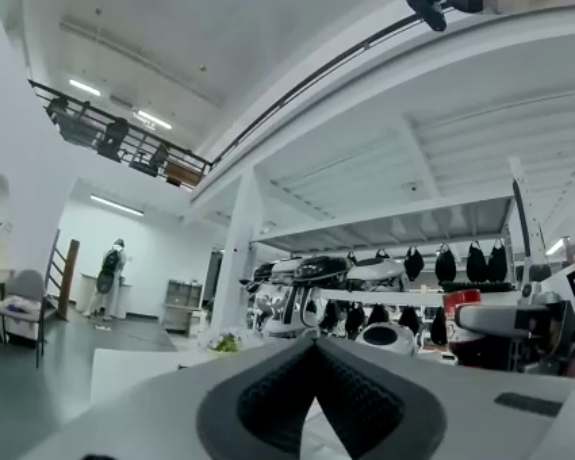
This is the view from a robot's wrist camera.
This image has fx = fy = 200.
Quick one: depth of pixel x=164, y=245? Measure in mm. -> 4692mm
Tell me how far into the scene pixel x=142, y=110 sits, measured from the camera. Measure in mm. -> 5257mm
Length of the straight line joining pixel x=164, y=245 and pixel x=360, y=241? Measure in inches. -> 188.8in
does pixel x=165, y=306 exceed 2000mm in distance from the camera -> yes
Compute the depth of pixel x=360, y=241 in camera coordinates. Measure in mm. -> 1498mm
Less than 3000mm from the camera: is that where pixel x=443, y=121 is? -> yes
